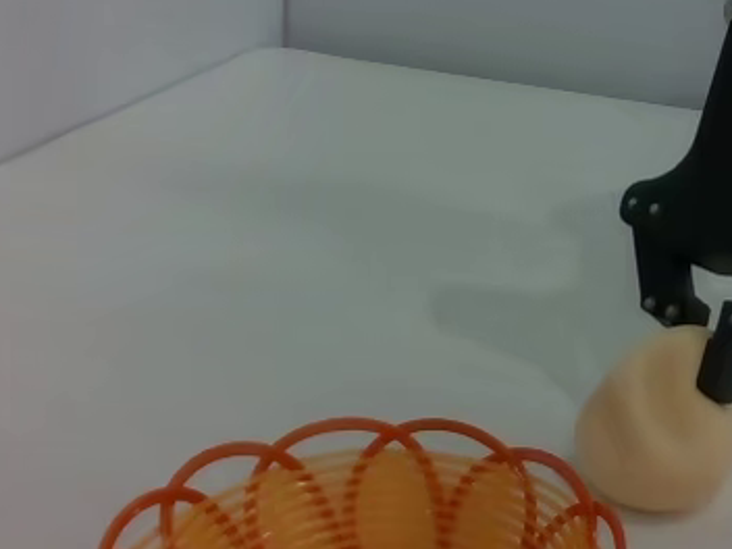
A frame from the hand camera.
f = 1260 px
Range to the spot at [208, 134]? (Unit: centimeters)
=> About 78.4 centimeters
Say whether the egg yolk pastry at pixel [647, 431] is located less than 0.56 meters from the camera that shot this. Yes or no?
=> Yes
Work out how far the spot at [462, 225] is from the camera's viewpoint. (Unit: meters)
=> About 0.671 meters
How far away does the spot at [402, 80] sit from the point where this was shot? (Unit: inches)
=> About 36.7 inches
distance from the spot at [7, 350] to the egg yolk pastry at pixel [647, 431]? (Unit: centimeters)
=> About 25.7 centimeters
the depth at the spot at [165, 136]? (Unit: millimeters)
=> About 774 millimeters
